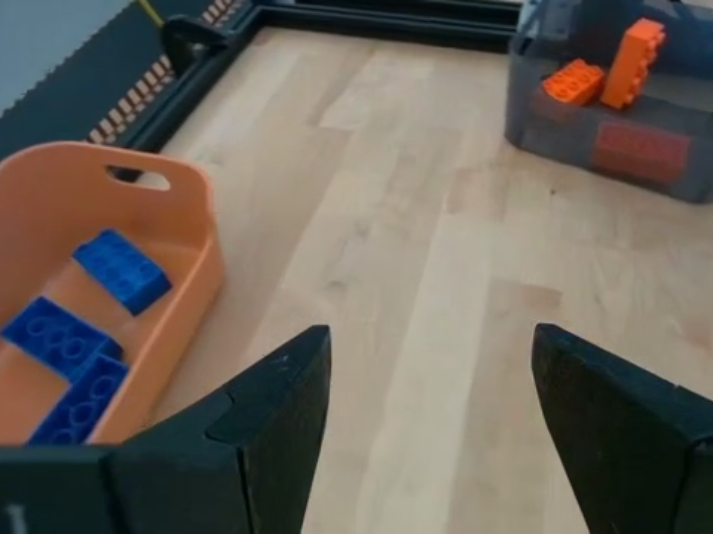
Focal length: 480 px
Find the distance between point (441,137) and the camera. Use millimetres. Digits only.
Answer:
416
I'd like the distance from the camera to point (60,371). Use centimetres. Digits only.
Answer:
28.3
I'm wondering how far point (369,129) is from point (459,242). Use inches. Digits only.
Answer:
5.8
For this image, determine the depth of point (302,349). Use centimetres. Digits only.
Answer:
9.4
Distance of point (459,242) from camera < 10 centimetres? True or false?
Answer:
False.
